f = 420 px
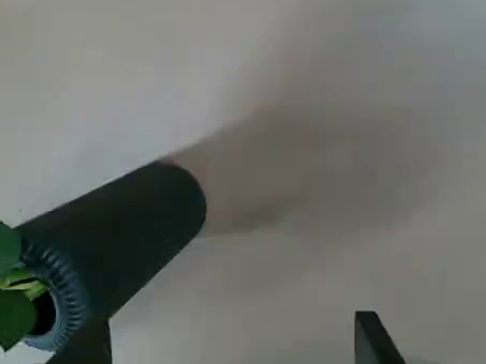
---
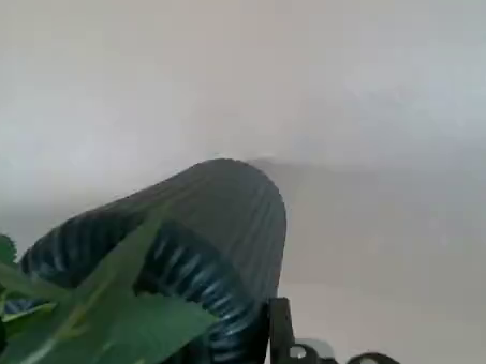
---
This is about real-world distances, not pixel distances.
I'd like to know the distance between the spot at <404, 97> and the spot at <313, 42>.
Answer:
approx 8.2 cm
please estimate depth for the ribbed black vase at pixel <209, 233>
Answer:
Its depth is about 14.6 cm.
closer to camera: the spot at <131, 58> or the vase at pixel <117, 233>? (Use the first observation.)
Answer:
Pretty sure it's the vase at pixel <117, 233>.
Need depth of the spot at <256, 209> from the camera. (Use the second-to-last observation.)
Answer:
It's 40.4 cm away.
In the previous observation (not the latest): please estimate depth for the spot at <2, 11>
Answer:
It's about 43.5 cm away.
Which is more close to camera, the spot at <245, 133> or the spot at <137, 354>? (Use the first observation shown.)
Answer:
The spot at <245, 133> sits closer.
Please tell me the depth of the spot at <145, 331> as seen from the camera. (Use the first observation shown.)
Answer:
Estimated at 50.2 cm.
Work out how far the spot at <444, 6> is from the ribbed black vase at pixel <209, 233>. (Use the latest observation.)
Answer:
~27.4 cm
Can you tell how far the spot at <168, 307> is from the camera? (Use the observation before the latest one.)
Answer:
47.9 cm, roughly.
